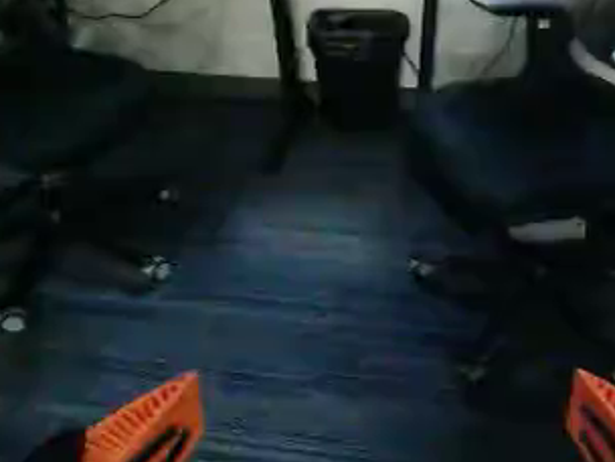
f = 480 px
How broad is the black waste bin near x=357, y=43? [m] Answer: 0.32
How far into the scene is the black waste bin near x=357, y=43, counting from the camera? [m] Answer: 1.75
